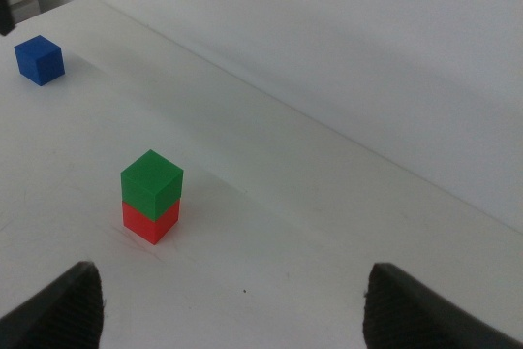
Q: i wonder if the blue cube is wider than 200 millimetres
A: no
Q: Say the depth of the blue cube.
A: 664 millimetres
